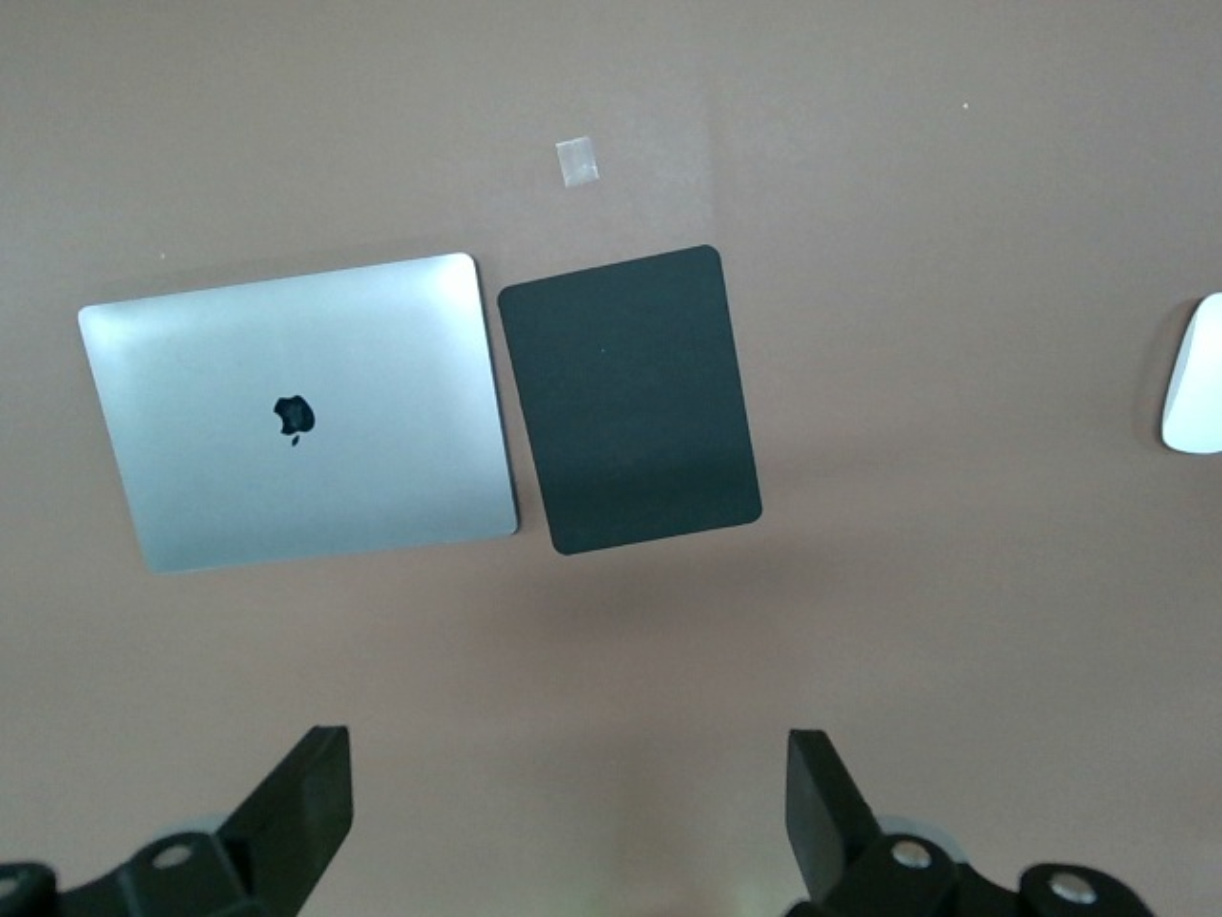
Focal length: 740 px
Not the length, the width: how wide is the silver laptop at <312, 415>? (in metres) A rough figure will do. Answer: About 0.21 metres.
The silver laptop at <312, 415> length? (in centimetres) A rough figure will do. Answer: About 30 centimetres.
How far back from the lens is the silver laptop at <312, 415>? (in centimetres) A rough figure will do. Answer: About 55 centimetres.
